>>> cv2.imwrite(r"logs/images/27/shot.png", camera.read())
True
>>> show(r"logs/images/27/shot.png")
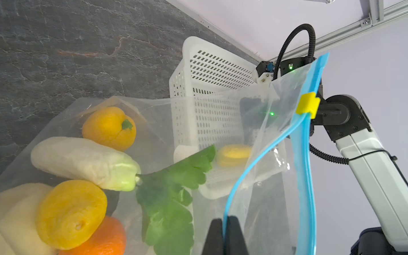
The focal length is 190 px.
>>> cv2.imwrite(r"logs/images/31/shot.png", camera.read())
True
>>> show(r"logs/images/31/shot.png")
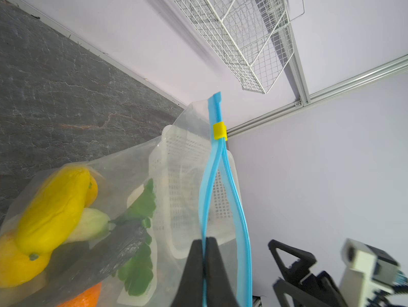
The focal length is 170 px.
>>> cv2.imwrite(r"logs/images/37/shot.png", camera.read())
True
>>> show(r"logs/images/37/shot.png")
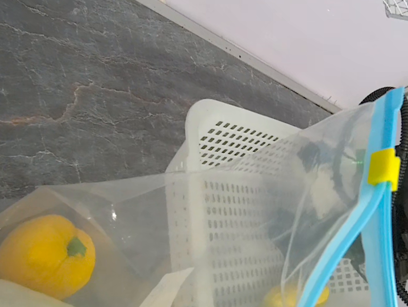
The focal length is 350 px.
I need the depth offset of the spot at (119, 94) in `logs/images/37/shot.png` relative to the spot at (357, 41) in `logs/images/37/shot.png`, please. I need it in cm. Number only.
-18.3
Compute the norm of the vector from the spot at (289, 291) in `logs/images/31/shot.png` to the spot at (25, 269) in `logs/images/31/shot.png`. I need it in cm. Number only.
29.5
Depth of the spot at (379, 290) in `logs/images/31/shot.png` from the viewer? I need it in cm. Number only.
22.1
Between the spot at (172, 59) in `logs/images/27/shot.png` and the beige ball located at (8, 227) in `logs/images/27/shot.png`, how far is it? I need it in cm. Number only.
35.3
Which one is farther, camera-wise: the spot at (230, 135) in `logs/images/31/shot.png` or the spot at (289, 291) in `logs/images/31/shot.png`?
spot at (230, 135) in `logs/images/31/shot.png`
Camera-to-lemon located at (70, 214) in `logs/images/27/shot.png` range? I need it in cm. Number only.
17.5
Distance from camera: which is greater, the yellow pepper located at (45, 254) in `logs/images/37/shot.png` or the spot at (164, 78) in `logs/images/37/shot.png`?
spot at (164, 78) in `logs/images/37/shot.png`
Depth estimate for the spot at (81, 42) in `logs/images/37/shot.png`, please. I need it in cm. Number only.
42.9
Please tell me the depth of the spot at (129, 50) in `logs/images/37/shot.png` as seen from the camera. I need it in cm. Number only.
46.5
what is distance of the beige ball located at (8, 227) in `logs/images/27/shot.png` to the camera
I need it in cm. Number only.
18.2
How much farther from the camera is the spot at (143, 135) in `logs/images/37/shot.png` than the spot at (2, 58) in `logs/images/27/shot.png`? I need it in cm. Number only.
18.9
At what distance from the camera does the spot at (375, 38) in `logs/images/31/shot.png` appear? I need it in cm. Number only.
51.9
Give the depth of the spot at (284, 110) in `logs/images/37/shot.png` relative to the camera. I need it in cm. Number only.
64.4
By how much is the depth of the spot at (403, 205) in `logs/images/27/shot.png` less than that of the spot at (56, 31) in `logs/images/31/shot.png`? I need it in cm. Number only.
8.9
